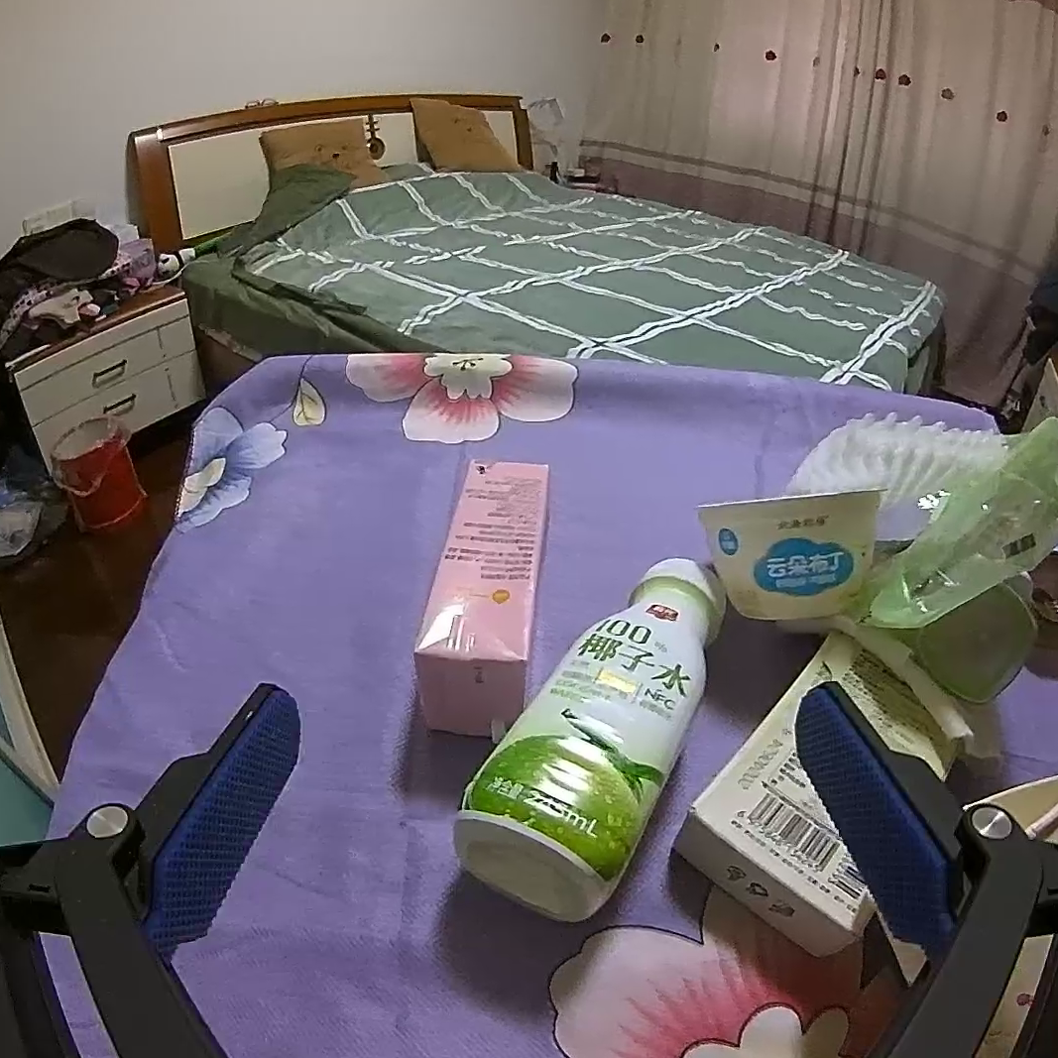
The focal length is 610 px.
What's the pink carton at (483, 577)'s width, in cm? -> Roughly 3.9 centimetres.
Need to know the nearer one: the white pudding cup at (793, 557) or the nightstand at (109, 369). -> The closer one is the white pudding cup.
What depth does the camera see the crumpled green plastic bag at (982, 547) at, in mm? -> 187 millimetres.
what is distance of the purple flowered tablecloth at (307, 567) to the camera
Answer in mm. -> Roughly 297 millimetres from the viewpoint.
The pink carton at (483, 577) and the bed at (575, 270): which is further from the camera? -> The bed is the more distant one.
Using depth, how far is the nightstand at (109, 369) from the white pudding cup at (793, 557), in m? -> Around 1.804 metres.
